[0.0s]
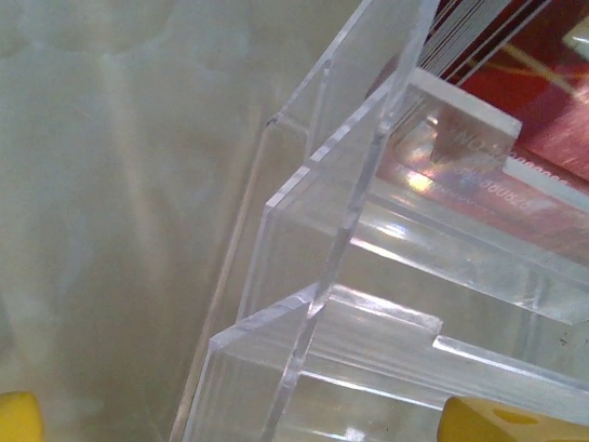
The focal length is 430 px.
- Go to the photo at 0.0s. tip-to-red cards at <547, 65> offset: 4.4cm right, 7.1cm up and 0.2cm back
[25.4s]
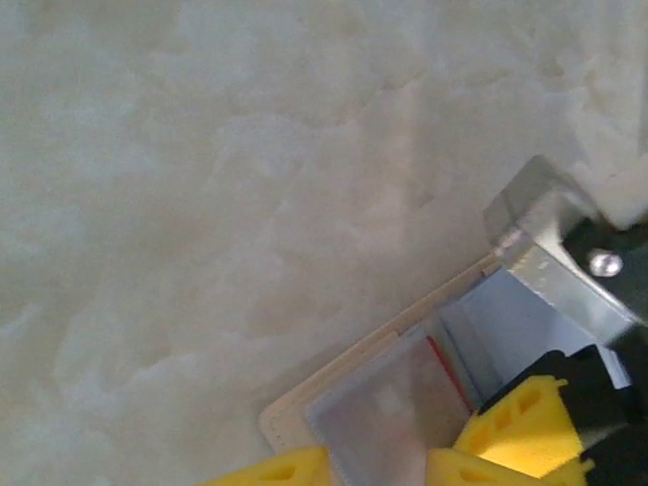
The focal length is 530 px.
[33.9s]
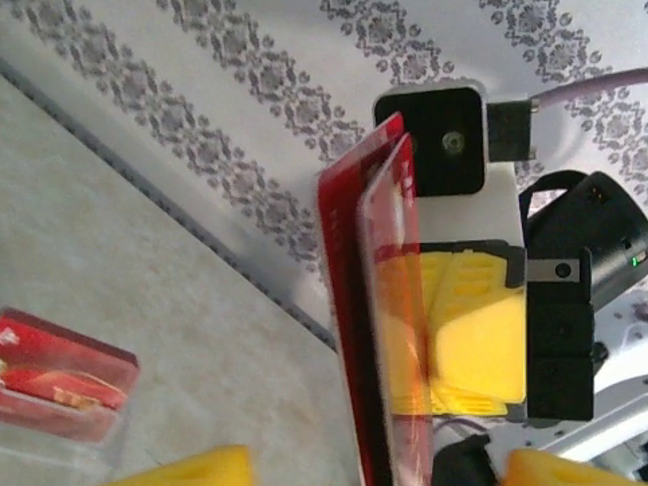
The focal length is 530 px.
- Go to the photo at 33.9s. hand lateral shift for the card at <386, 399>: 0.1cm right
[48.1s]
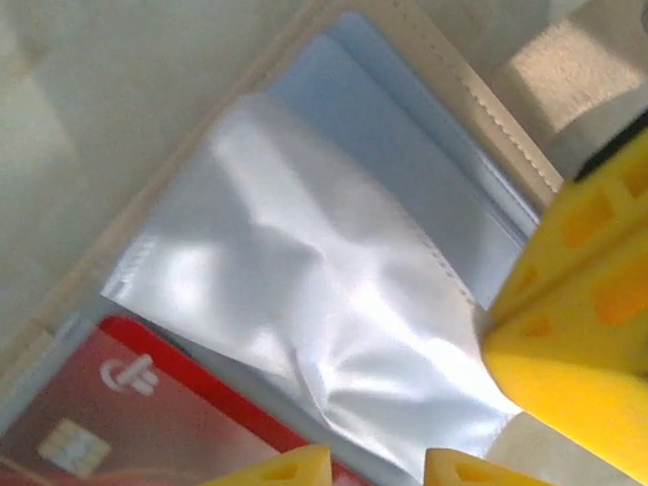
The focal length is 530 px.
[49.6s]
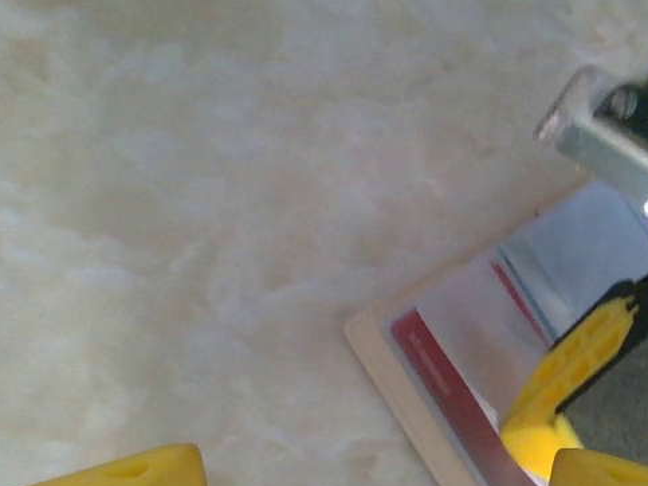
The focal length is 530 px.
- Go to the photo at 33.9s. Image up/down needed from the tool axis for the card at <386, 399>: up
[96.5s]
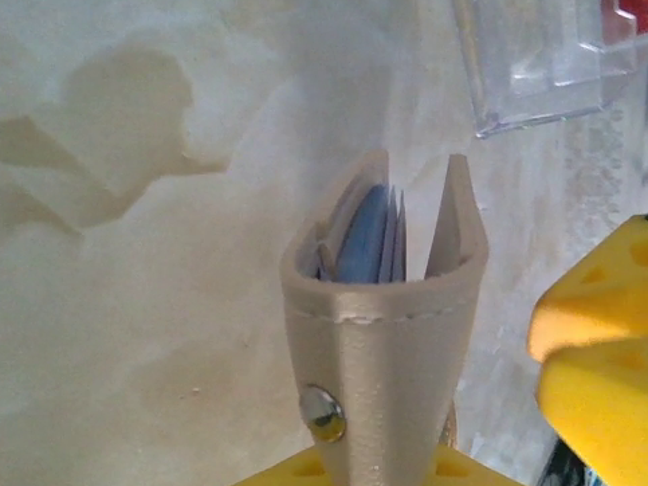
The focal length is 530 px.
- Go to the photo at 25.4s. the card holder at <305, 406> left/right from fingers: 2.5cm left
